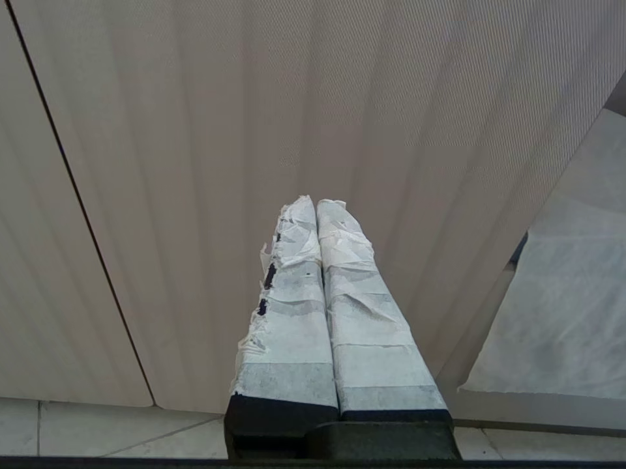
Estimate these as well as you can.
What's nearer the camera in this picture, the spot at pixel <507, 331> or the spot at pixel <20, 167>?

The spot at pixel <20, 167>.

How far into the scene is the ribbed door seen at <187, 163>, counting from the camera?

35 cm.

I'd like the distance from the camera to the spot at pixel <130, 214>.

38 cm.

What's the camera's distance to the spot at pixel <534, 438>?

76 cm.

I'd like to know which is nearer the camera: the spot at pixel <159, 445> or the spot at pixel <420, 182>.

The spot at pixel <420, 182>.

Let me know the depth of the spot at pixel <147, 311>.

48 cm.

